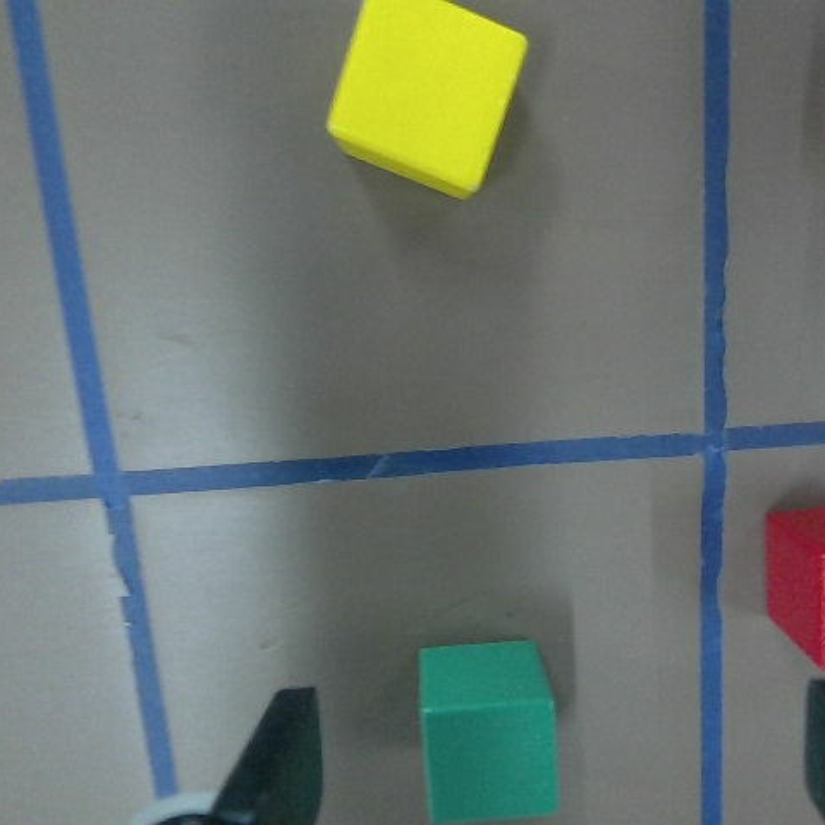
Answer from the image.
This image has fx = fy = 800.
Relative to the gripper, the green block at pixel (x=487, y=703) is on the left.
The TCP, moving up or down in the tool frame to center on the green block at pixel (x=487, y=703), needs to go 6.2 centimetres down.
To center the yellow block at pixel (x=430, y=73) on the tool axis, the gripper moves 3.3 centimetres left and 15.2 centimetres up.
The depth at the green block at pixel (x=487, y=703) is 29.0 centimetres.
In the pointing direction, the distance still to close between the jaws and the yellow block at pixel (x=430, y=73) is 10.0 centimetres.
